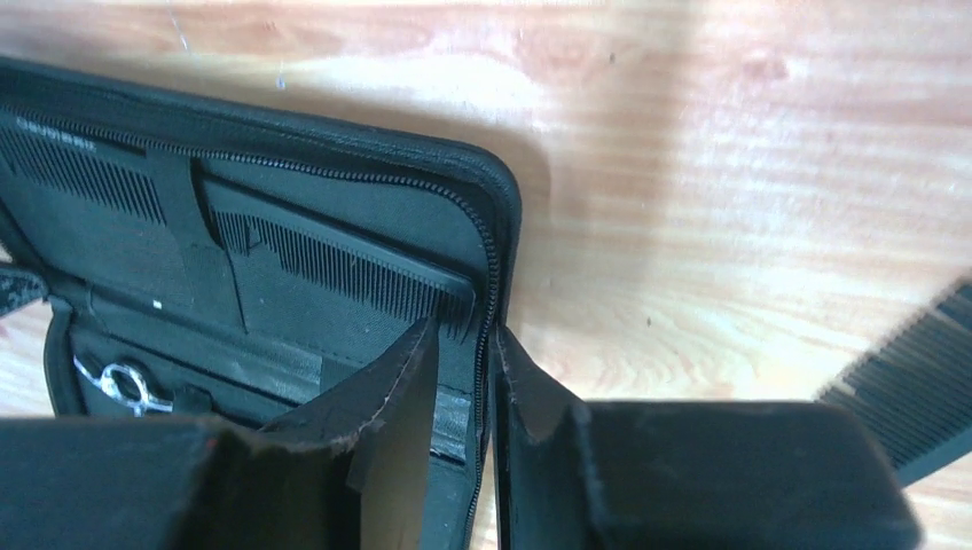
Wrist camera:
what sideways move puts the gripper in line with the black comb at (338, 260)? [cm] 3.9 left
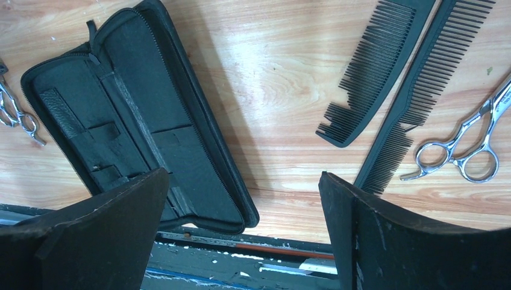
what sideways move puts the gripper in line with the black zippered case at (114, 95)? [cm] 13.5 left
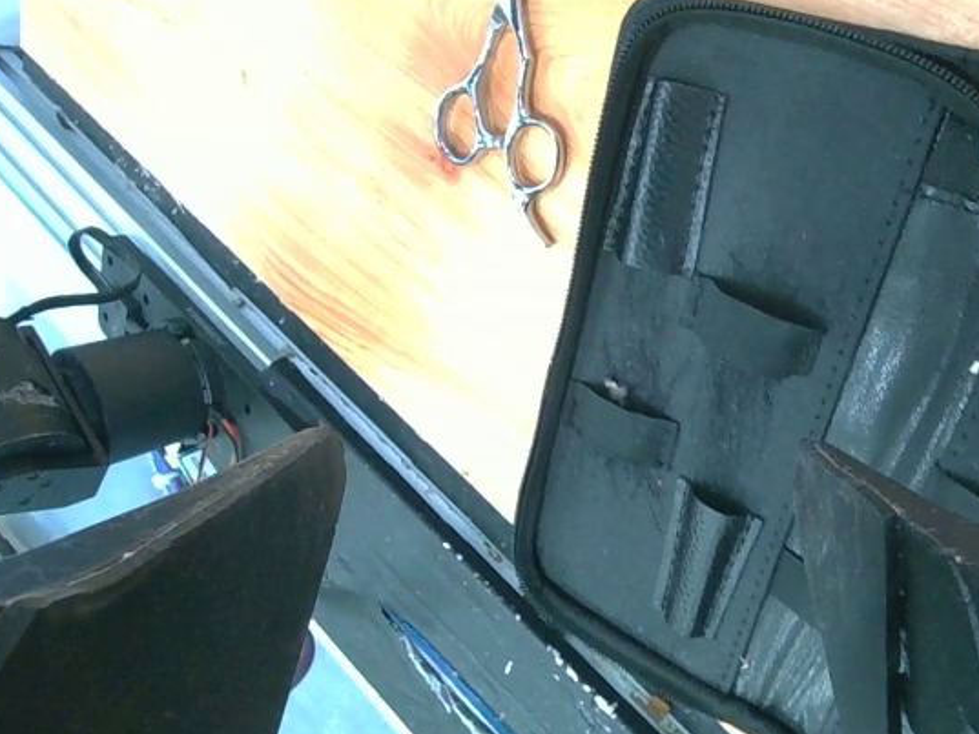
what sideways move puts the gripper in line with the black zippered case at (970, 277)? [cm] 9.9 right
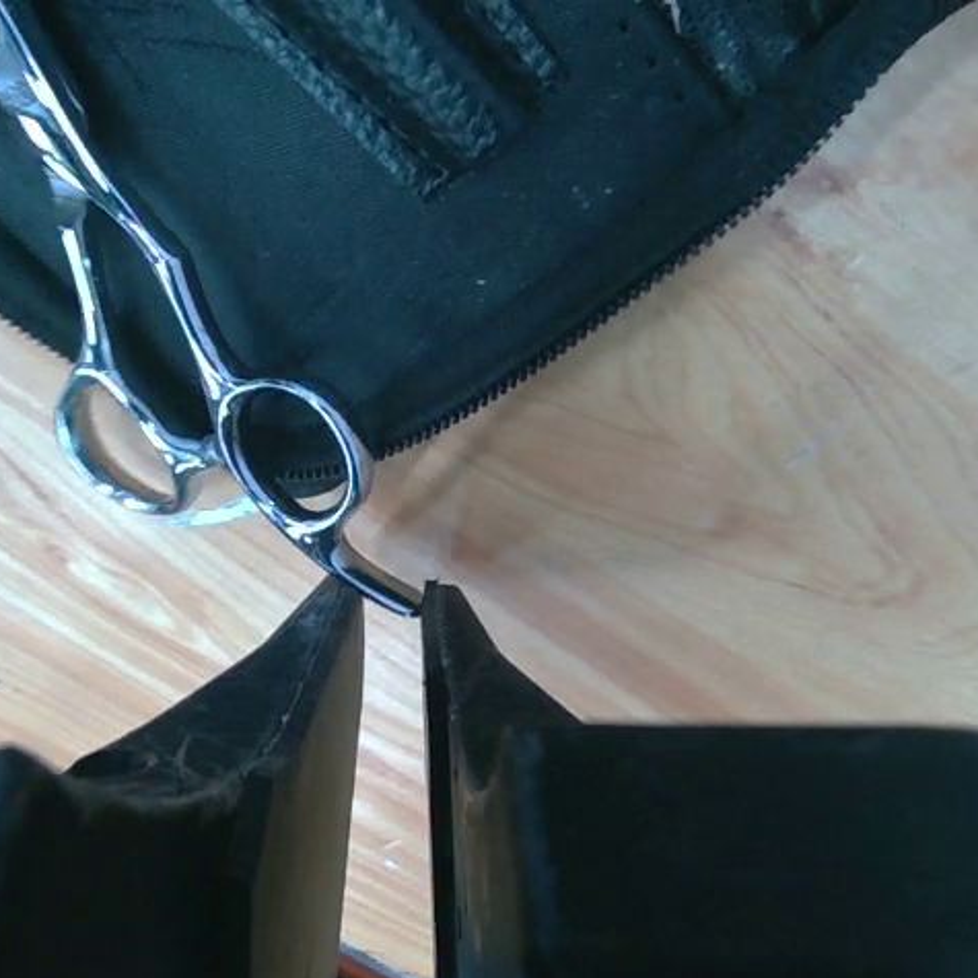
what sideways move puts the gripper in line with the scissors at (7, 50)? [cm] 4.8 left
